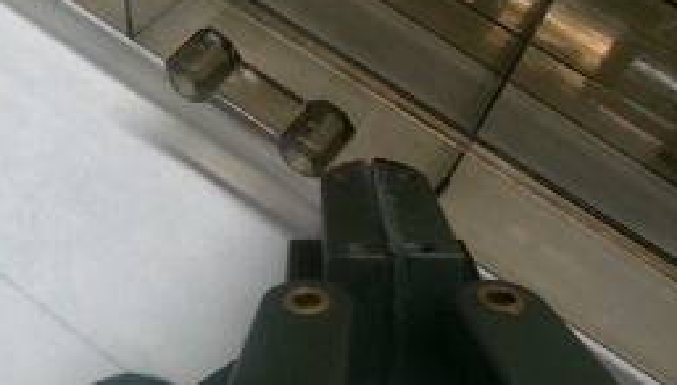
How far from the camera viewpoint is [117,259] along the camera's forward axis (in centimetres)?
10.1

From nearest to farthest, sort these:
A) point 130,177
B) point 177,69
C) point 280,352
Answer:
point 280,352 → point 177,69 → point 130,177

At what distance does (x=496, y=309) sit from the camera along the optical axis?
0.07 metres

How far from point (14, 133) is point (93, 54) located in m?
0.02

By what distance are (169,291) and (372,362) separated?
4.4 cm

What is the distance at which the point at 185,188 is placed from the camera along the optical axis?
110mm

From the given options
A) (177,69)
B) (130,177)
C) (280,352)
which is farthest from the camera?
(130,177)

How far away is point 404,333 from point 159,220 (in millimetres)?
55

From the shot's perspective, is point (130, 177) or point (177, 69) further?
point (130, 177)

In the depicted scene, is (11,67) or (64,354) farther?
(11,67)

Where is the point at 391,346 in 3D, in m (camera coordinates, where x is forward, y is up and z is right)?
(0.072, -0.019, 0.007)

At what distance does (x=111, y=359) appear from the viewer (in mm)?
93

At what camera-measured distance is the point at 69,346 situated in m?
0.09

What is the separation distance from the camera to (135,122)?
0.12 meters

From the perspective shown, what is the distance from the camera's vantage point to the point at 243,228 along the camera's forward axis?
109 mm

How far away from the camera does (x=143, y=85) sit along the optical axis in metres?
0.11

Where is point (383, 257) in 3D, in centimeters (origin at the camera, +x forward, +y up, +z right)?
(7.1, -0.8, 0.5)

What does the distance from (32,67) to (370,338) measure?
9.2cm

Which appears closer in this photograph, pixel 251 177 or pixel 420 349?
pixel 420 349

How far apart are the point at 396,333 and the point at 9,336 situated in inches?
2.50

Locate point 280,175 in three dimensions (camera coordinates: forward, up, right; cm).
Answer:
(10.3, 0.3, -1.0)

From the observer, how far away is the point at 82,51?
118mm
